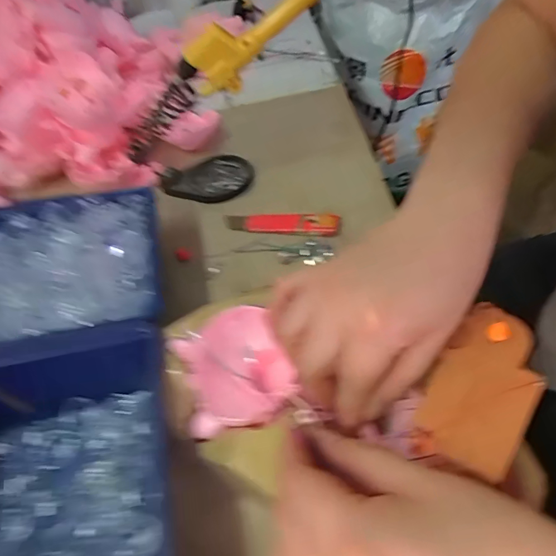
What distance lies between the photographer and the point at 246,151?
462 mm

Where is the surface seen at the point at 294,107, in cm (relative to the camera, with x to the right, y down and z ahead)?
(2.0, -20.7, 50.2)

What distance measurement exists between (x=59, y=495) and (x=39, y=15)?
0.505 meters

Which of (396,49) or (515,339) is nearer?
(515,339)

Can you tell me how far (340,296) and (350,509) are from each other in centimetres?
9.0

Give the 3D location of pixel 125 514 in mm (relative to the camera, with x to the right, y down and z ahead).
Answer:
(-88, 137, 249)

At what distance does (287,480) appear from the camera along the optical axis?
0.168 meters

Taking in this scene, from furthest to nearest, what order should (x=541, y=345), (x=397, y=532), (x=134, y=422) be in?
(x=541, y=345) → (x=134, y=422) → (x=397, y=532)

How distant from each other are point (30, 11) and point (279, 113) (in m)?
0.307

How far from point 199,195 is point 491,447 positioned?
333 millimetres

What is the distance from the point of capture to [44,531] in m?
0.250

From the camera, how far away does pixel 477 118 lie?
266 mm

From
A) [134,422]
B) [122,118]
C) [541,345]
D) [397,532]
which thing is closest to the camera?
[397,532]

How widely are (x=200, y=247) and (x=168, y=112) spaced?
126 mm

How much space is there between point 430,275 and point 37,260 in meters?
0.282

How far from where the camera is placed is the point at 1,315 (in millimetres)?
299

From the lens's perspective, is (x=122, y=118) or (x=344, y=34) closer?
(x=122, y=118)

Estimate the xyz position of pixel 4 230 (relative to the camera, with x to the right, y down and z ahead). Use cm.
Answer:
(-21.8, -3.8, 33.6)

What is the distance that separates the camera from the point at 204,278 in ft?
1.169

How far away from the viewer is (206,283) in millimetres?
353

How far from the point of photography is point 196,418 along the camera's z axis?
0.829ft

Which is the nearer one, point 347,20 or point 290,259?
point 290,259

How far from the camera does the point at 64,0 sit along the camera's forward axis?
51.7 cm
